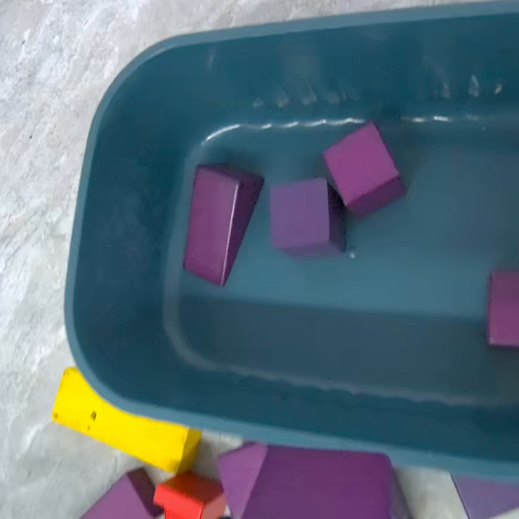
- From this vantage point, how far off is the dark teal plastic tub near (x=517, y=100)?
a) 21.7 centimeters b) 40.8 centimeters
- a
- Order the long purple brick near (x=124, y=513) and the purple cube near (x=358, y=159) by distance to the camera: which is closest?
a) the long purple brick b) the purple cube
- b
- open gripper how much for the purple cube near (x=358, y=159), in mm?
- 27 millimeters
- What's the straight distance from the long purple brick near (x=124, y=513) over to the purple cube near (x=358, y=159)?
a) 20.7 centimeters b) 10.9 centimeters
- a
